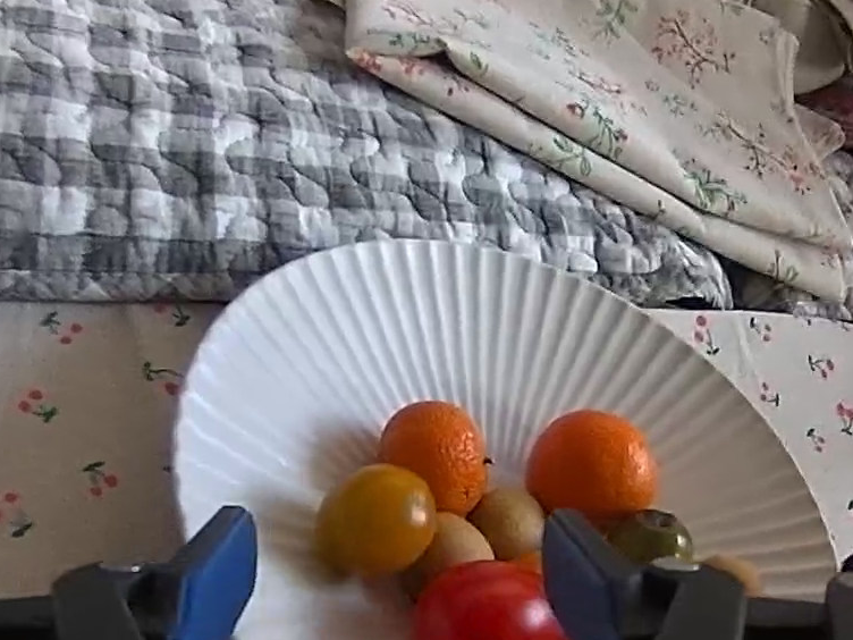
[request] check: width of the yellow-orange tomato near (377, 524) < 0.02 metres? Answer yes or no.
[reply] No
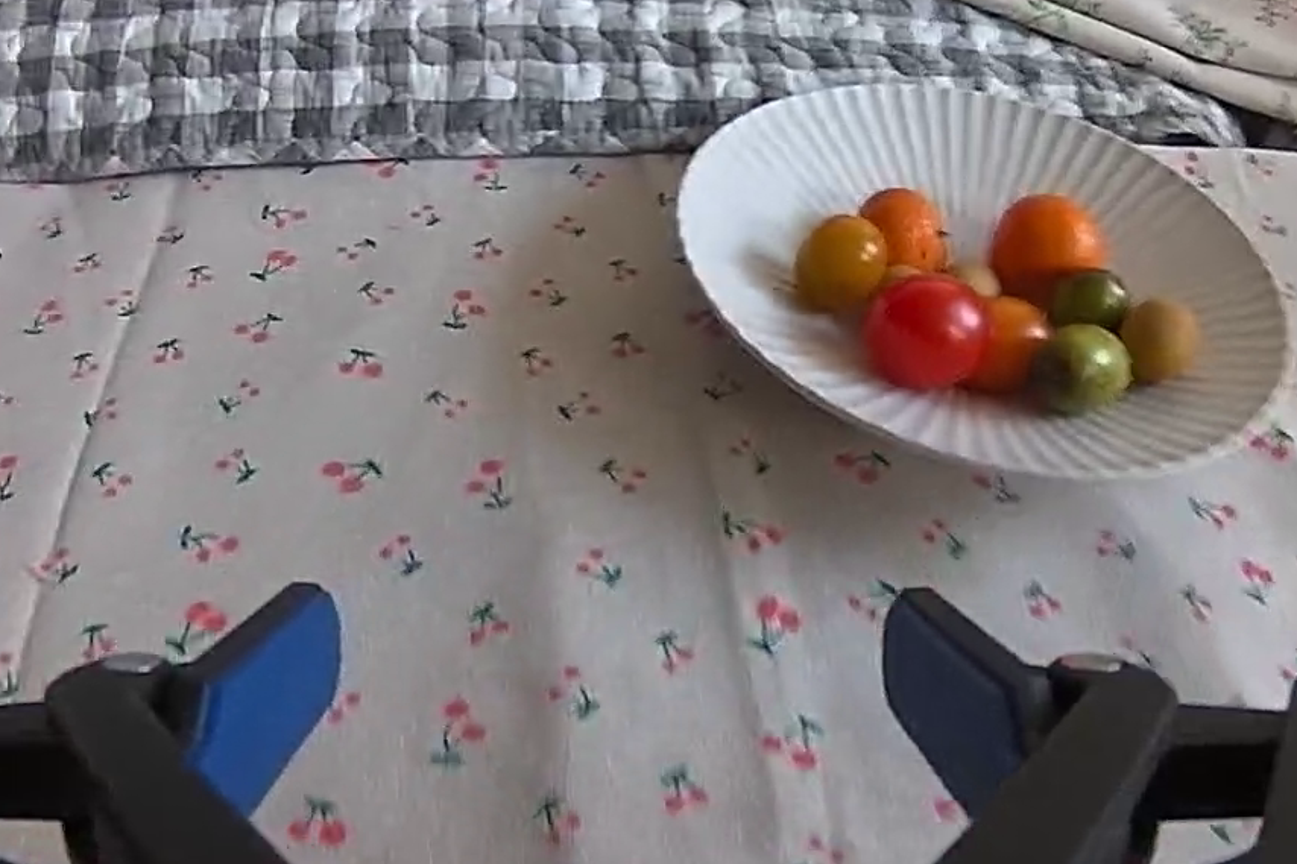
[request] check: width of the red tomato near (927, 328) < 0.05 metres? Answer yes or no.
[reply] Yes
